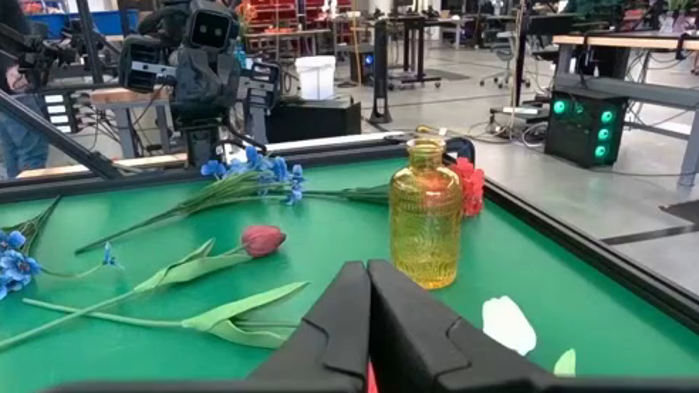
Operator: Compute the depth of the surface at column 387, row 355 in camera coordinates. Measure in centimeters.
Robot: About 8.2 centimeters from the camera.
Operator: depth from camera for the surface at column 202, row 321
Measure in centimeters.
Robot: Somewhere near 35.4 centimeters.
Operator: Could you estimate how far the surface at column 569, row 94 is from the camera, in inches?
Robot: Estimated at 133.9 inches.
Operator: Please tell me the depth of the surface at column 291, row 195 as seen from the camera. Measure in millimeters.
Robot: I'd estimate 611 millimeters.
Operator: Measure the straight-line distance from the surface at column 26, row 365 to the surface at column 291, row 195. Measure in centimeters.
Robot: It's about 35.7 centimeters.
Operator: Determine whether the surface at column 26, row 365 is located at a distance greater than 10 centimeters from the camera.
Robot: yes
